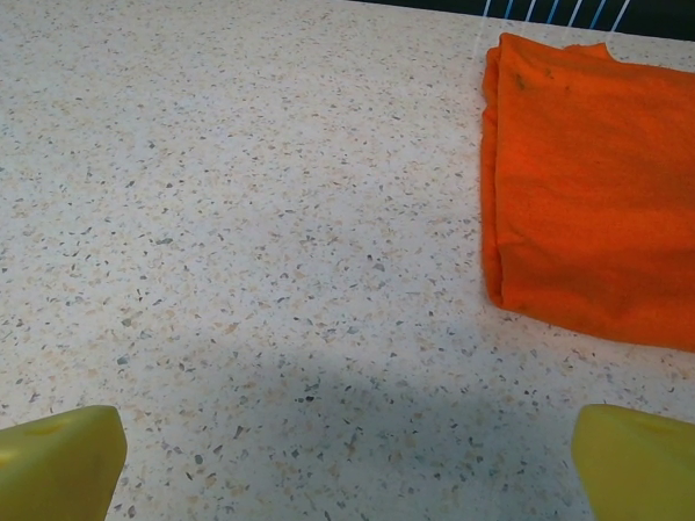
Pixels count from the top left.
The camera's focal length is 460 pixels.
distance camera pixel (383, 116)
(Unit: centimetres) 28.4 centimeters
What's the depth of pixel (149, 277) in this frame, in centimetres? 19.9 centimeters
Range to pixel (535, 91), in centimetres? 27.5 centimeters
For the log: distance between pixel (420, 135) and pixel (382, 515), in centimetres? 20.5 centimeters
What's the straight distance from pixel (246, 484) over to pixel (535, 91), in centimetres? 26.2 centimeters
